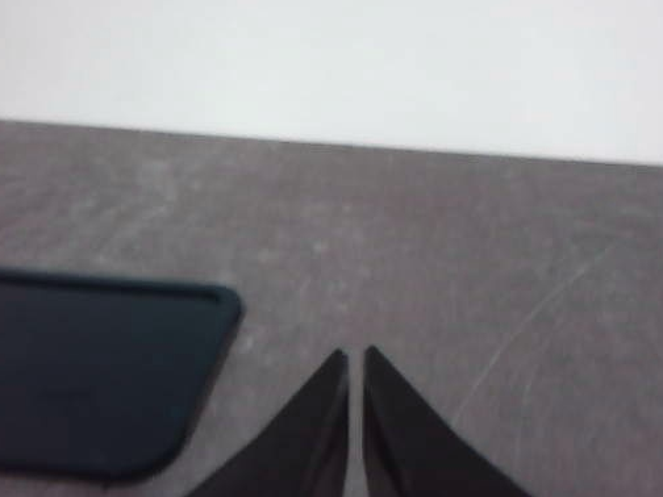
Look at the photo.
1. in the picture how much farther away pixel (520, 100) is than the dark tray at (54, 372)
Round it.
13 inches.
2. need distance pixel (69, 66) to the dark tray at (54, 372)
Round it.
20 inches.
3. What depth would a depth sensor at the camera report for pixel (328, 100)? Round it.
27 inches.
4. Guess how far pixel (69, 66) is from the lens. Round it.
28 inches.
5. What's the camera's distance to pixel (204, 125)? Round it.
29 inches.
